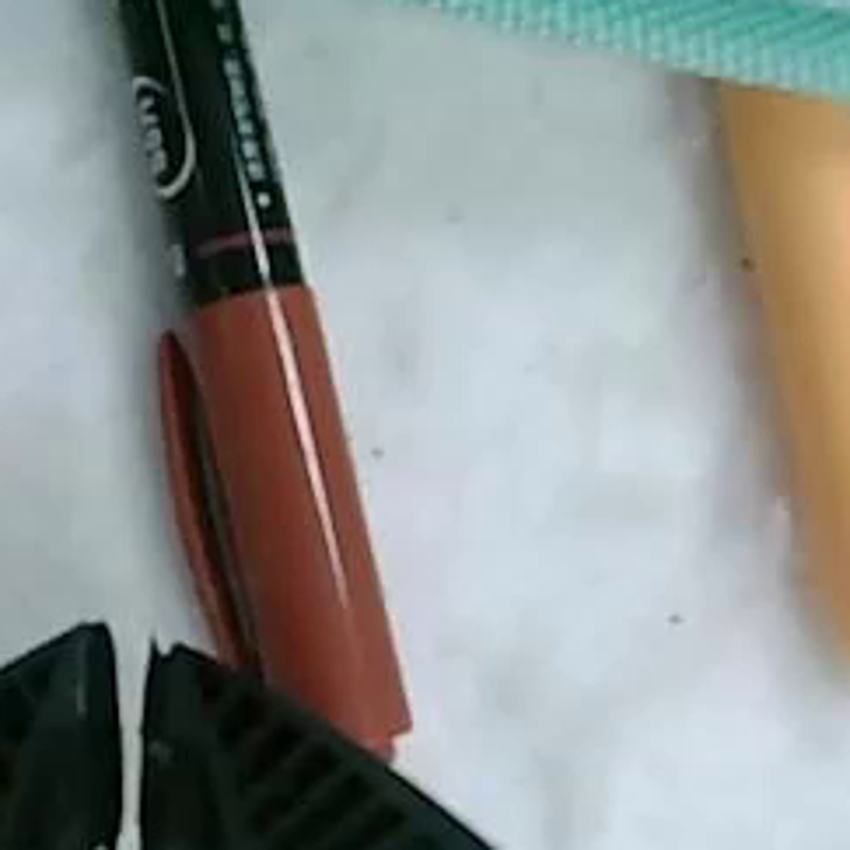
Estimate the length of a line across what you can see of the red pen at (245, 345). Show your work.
Real span ≈ 1.7 cm
Edges: (158, 365), (318, 329)
Span in pixels = √((318 - 158)² + (365 - 329)²) = 164 px
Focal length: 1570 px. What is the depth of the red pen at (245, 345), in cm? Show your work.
Depth = focal length · real span / span in pixels = 1570 · 1.7 / 164 = 16.3 cm
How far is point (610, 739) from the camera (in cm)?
18.1
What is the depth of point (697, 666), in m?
0.18
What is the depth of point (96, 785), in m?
0.14
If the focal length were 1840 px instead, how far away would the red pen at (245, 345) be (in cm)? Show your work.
Depth = focal length · real span / span in pixels = 1840 · 1.7 / 164 = 19.1 cm
